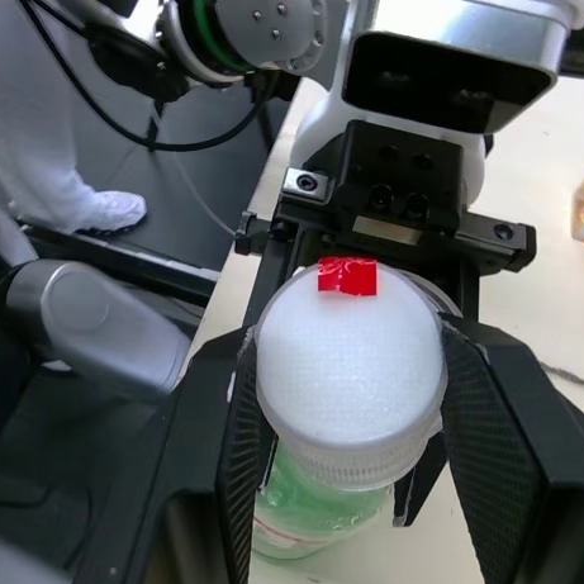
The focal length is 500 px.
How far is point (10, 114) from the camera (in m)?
0.759
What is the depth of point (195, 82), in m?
0.308
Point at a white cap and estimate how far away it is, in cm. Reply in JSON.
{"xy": [352, 370], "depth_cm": 9.0}
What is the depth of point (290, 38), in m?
0.259
